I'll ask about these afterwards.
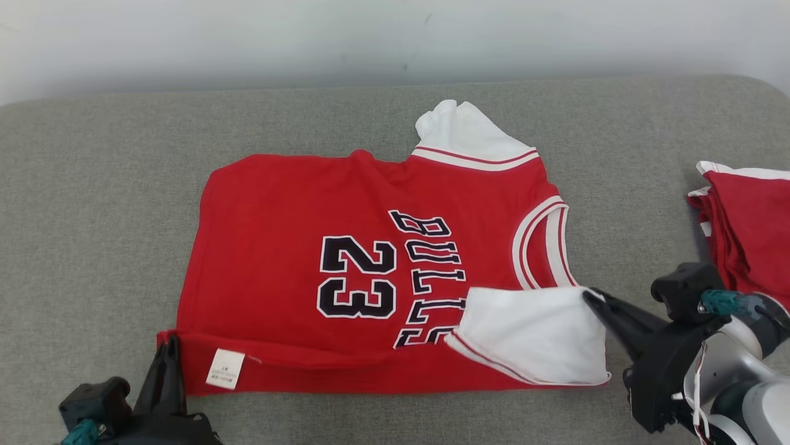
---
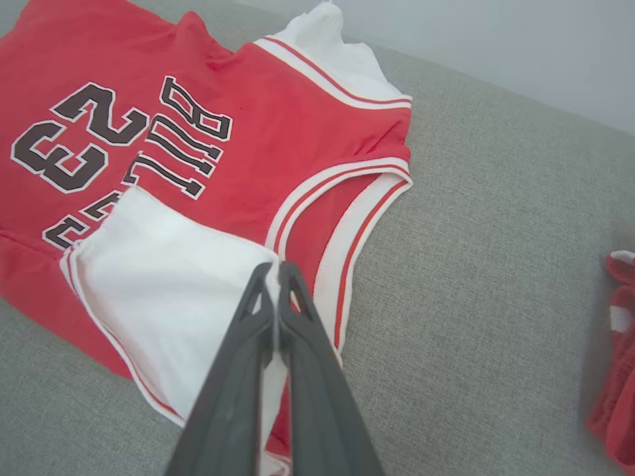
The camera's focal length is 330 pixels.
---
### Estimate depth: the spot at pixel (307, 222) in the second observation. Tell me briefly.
Somewhere near 21.8 cm.

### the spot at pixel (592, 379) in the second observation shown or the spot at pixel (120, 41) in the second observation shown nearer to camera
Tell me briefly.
Looks like the spot at pixel (592, 379) in the second observation shown.

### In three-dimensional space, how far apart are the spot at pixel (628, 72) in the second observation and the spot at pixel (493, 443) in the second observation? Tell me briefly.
I get 46.7 cm.

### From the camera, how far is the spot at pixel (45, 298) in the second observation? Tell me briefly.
I'd say 17.5 cm.

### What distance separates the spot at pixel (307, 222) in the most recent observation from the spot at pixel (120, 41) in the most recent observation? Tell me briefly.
About 25.5 cm apart.

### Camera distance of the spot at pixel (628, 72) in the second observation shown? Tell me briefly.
It's roughly 40.6 cm from the lens.

